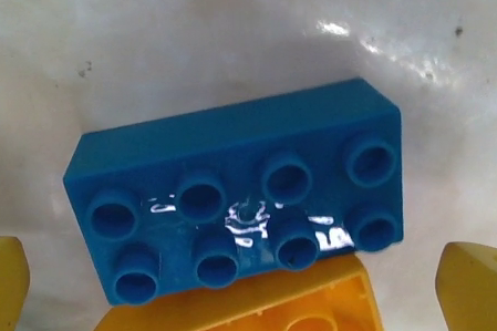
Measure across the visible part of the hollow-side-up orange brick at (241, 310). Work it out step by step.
Real size ≈ 6.0 cm
Edges: (112, 310), (376, 310)
Apparent size = 376 − 112 = 264 px
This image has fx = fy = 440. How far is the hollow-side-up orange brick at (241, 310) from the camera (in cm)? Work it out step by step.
Depth = focal length × real size / apparent size = 440 × 6.0 / 264 = 10.0 cm
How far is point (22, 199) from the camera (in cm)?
10.0
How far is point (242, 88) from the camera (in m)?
0.096
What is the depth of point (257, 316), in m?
0.099
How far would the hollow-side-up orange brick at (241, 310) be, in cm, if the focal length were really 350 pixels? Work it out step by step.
Depth = focal length × real size / apparent size = 350 × 6.0 / 264 = 8.0 cm
